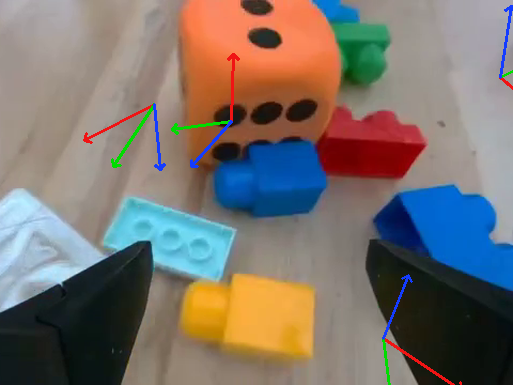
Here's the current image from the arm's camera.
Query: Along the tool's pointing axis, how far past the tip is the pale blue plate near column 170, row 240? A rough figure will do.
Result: 68 mm.
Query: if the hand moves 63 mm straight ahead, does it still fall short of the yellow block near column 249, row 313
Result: No.
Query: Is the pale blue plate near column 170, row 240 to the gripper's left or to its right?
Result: Left.
